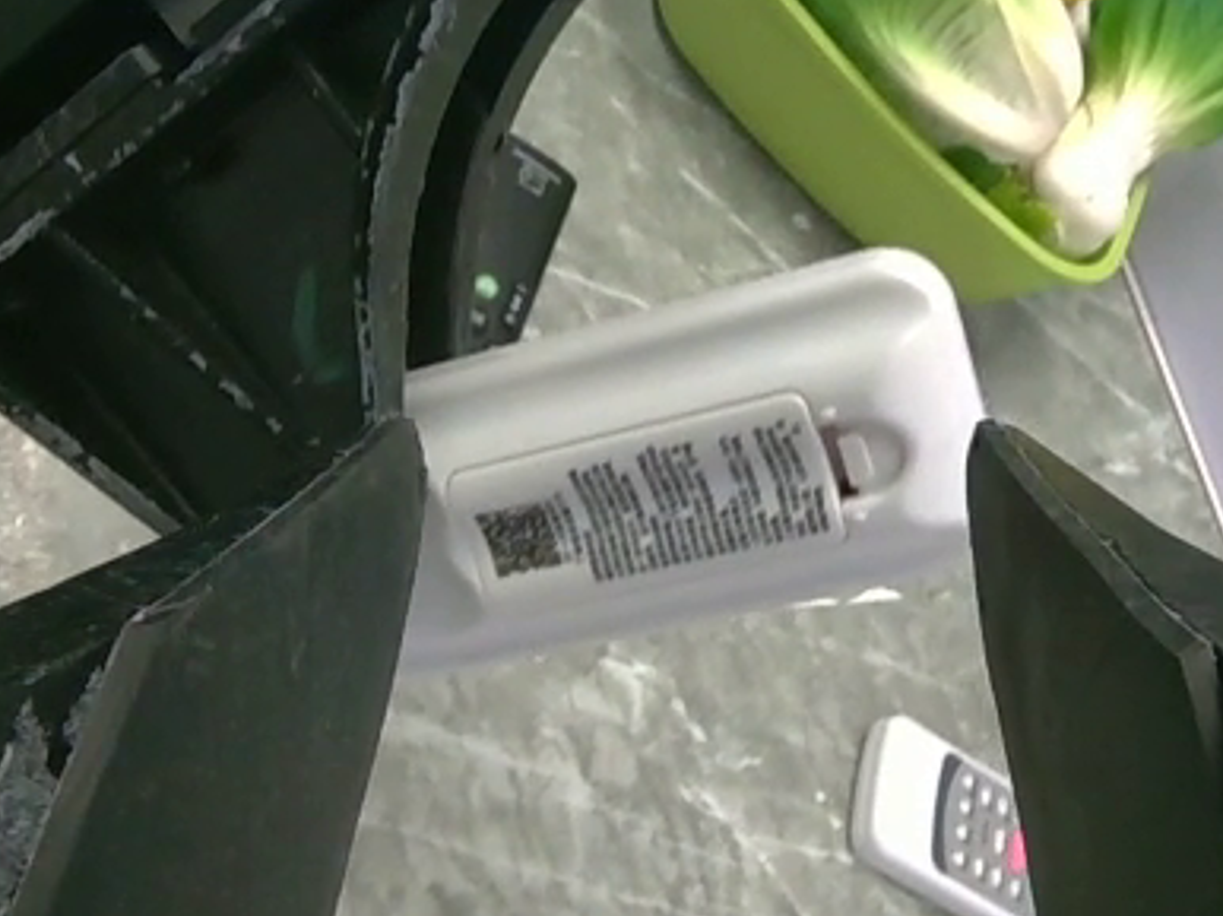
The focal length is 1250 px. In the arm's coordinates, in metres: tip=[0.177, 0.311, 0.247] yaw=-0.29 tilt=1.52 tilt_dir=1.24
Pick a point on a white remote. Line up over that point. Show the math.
White remote: pixel (933, 809)
Spot straight below the gripper: (510, 581)
Error right in the picture ~ 0.263 m
Error up in the picture ~ 0.045 m (measured in the arm's xy plane; from this camera angle, the point appears below the landing spot)
Picture right, in the arm's axes = (cos(yaw), sin(yaw)) = (cos(-0.29), sin(-0.29)) = (0.958, -0.286)
Picture up, in the arm's axes = (-sin(yaw), cos(yaw)) = (0.286, 0.958)
Move = error right * picture right + error up * picture up = 0.263 * (0.958, -0.286) + 0.045 * (0.286, 0.958) = (0.265, -0.032) m
Target = tip + move = (0.177, 0.311) + (0.265, -0.032) = (0.442, 0.279) m
Distance to move = sqrt(0.265**2 + (-0.032)**2) = 0.267 m
Lined up already (within 0.02 m)? 0.267 >= 0.02, so no
